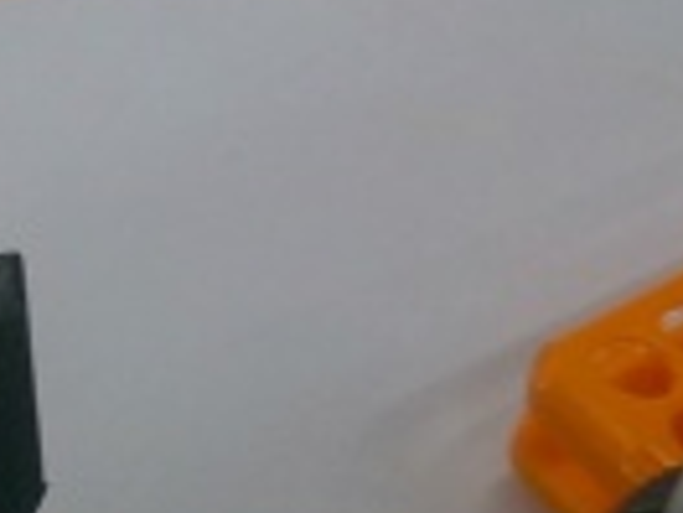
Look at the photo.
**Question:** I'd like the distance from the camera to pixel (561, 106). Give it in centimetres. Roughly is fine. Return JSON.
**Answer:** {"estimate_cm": 42}

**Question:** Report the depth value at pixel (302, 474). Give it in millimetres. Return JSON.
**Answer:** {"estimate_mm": 275}

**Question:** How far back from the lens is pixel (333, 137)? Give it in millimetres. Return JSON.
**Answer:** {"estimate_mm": 382}

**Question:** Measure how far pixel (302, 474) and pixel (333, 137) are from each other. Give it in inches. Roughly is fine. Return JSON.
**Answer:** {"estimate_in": 6}

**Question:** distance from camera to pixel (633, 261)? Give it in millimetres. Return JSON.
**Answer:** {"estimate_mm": 354}

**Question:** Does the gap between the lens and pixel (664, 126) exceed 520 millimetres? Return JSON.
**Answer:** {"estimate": false}

